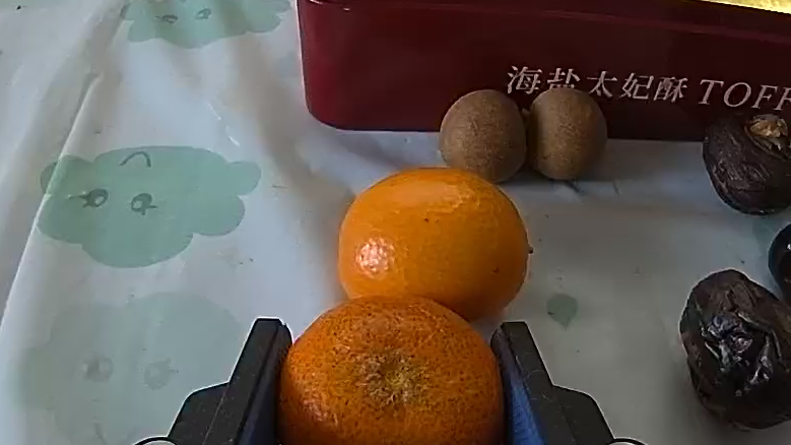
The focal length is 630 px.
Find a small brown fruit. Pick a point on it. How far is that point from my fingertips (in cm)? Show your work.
Where the fingertips would meet: at (387, 337), depth ~ 13.1 cm
Small brown fruit: at (483, 130), depth ~ 16.1 cm
Ahead = object depth - fingertip depth = 16.1 - 13.1 = 3.0 cm
Right of the fingertips ~ 2.5 cm
Down from the fingertips ~ -4.6 cm
Total distance = sqrt(ahead**2 + right**2 + down**2) = sqrt(3.0**2 + 2.5**2 + (-4.6)**2) = 6.0 cm
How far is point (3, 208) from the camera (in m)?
0.161
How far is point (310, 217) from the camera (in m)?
0.162
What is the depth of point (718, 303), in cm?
11.4
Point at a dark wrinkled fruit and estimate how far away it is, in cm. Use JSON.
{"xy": [753, 167], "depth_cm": 15.7}
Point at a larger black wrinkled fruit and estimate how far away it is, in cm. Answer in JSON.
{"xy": [753, 355], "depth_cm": 10.6}
